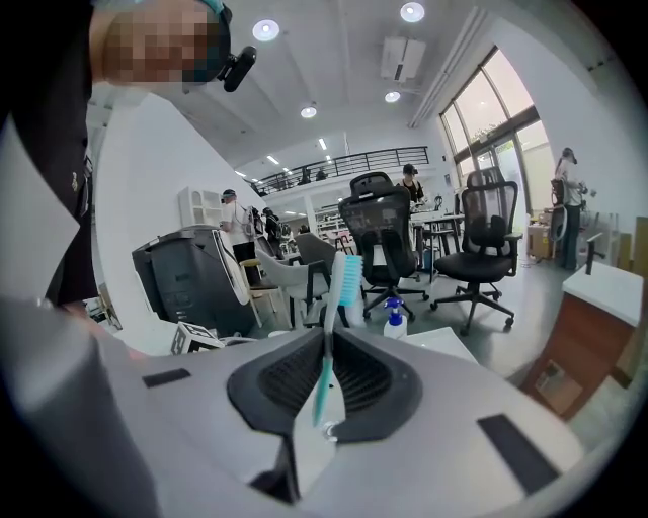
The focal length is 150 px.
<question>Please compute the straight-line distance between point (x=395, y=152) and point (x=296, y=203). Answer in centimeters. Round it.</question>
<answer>450 centimeters</answer>
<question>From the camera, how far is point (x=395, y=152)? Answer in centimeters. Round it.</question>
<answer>493 centimeters</answer>
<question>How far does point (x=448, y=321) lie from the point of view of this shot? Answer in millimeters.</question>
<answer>949 millimeters</answer>
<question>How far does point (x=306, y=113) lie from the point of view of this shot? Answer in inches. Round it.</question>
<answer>162 inches</answer>
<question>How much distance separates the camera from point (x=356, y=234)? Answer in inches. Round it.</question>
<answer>47 inches</answer>
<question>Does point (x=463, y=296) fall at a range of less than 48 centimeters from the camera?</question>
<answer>no</answer>
